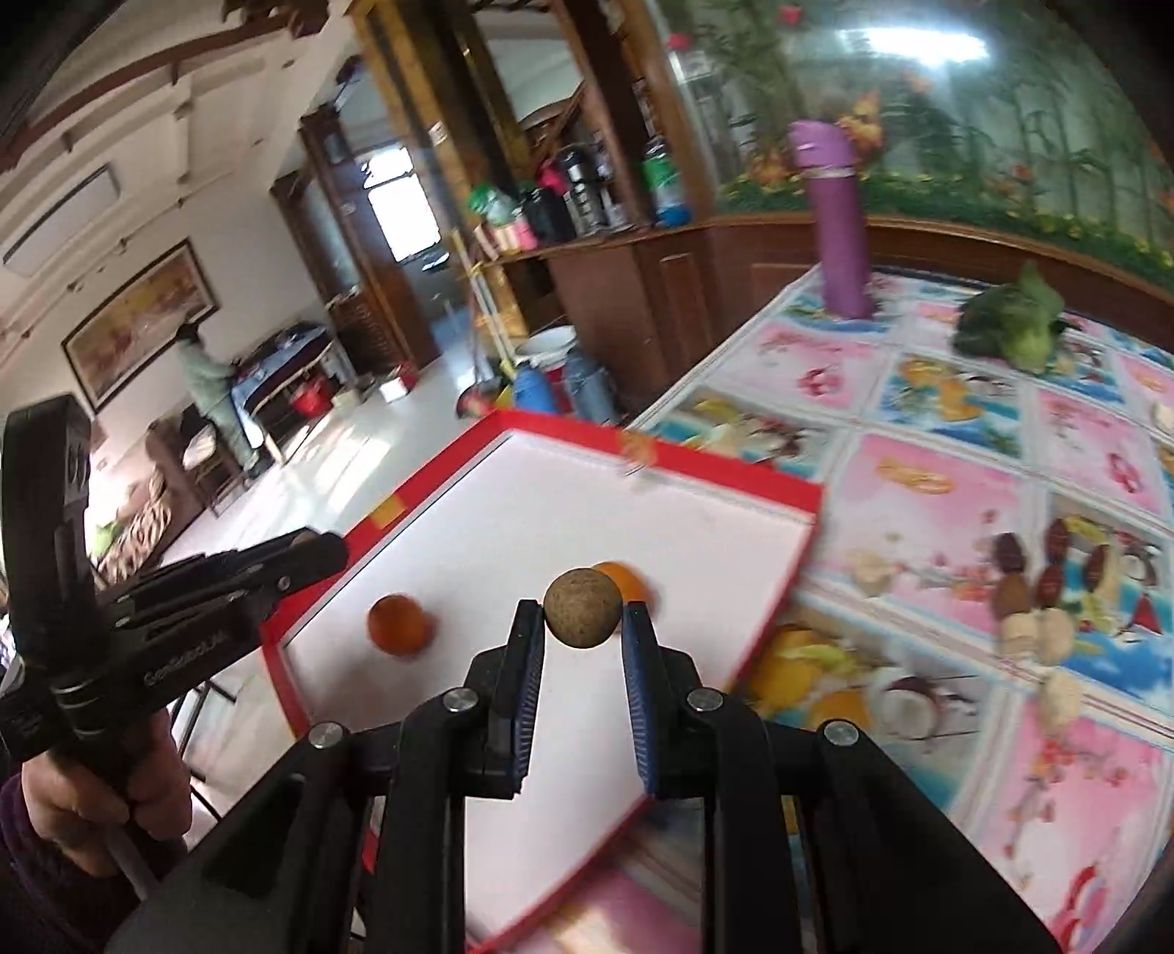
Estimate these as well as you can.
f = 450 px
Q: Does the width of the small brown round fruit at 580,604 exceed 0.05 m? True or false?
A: False
